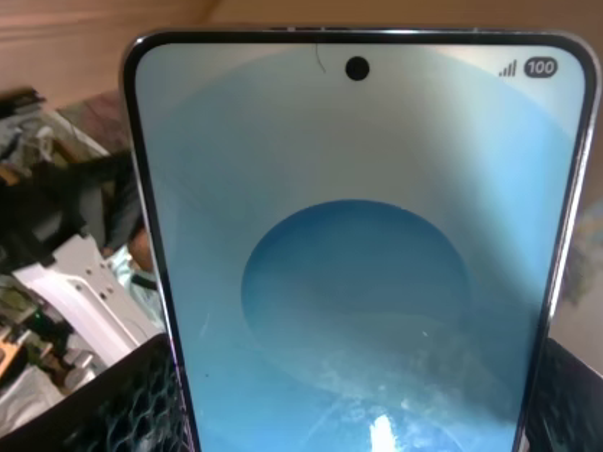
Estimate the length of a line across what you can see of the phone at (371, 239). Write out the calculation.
Physical span ≈ 7.3 cm
Endpoints: (152, 239), (569, 239)
Span in pixels = 569 − 152 = 417 px
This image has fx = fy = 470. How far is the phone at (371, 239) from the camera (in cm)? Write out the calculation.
Depth = focal length × physical span / span in pixels = 470 × 7.3 / 417 = 8.2 cm
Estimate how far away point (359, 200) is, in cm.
7.9
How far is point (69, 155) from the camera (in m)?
1.87
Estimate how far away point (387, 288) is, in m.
0.09
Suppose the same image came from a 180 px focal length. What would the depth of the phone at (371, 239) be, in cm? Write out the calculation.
Depth = focal length × physical span / span in pixels = 180 × 7.3 / 417 = 3.2 cm
